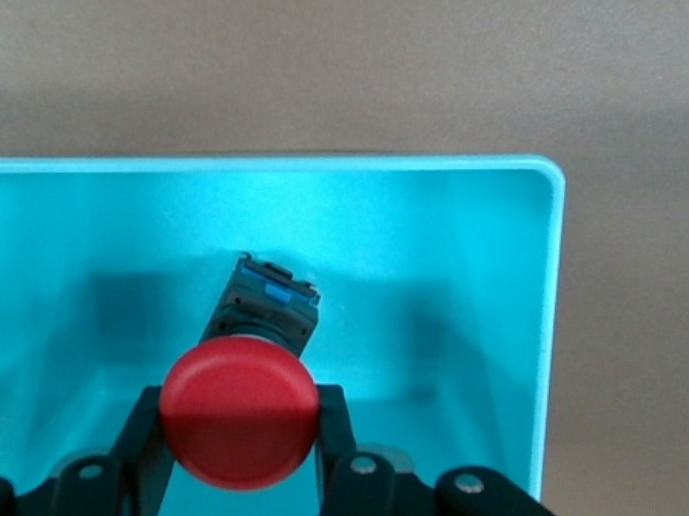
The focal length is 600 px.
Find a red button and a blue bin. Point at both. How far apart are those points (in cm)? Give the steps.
Red button: at (239, 404), depth: about 14.0 cm
Blue bin: at (96, 264), depth: about 21.7 cm
Difference across the image: about 6.2 cm
Depth difference = 21.7 - 14.0 = 7.7 cm
Straight-line distance = sqrt(difference across the image^2 + depth difference^2) = sqrt(6.2^2 + 7.7^2) = 9.9 cm
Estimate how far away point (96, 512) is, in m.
0.100
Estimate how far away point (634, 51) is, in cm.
20.3
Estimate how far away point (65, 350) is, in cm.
19.9
